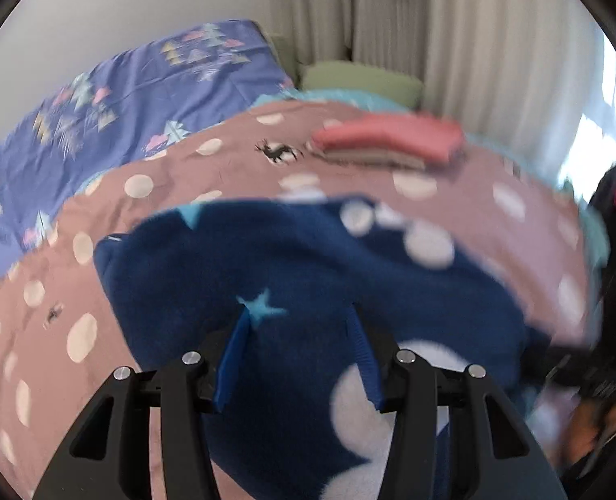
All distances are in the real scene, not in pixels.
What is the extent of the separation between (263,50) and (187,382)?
4.002 feet

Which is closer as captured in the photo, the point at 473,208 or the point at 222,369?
the point at 222,369

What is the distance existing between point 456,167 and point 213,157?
50.7cm

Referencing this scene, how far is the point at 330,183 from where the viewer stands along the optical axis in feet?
1.193

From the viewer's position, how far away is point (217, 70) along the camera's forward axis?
76.2cm

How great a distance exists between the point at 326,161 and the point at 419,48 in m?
0.788

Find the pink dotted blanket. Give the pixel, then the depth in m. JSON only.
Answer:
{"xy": [385, 174], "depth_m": 0.369}

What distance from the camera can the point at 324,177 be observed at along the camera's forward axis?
385mm

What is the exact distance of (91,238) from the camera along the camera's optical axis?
1.262 ft

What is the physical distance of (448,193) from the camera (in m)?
0.317

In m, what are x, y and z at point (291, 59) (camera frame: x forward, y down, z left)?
(1.039, -1.005, 0.078)

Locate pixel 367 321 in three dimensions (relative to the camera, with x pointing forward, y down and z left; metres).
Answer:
(0.104, 0.031, -0.026)

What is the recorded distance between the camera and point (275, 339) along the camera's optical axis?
10.6 cm

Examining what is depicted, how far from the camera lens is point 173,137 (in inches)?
28.00

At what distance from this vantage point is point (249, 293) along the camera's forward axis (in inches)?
4.80

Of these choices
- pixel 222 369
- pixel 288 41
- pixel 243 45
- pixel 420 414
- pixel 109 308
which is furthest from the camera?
pixel 288 41

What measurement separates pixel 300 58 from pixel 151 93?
2.839ft

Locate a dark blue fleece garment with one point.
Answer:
[303, 259]

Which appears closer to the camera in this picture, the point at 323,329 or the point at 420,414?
the point at 420,414
